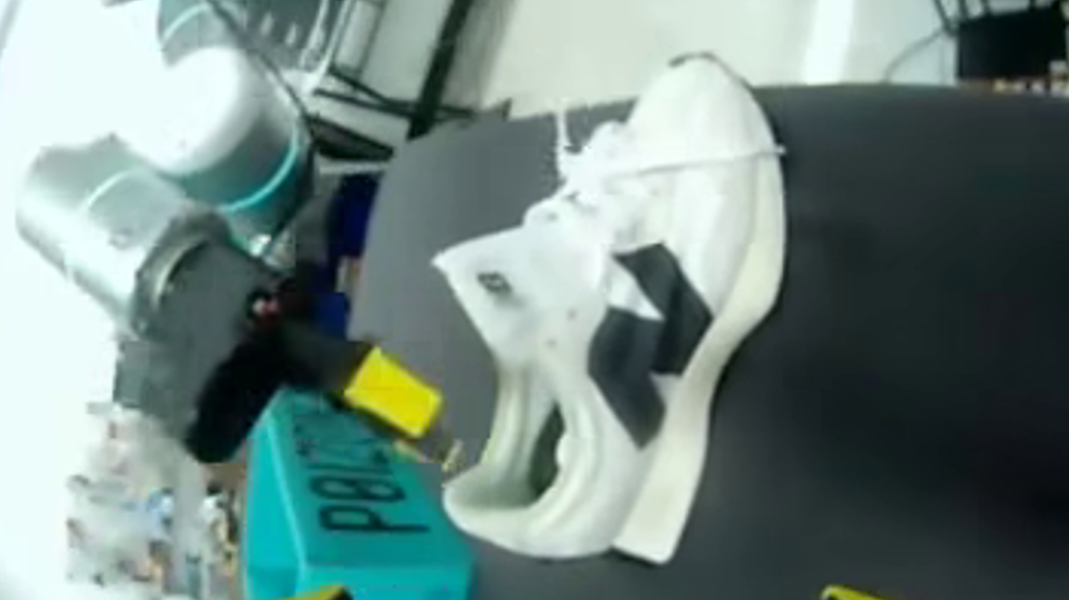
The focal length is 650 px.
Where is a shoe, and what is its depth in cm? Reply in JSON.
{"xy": [610, 309], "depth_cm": 31.1}
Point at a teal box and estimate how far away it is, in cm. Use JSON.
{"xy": [339, 510], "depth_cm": 55.1}
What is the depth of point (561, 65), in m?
2.17
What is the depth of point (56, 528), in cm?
251.1
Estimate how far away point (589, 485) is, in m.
0.32
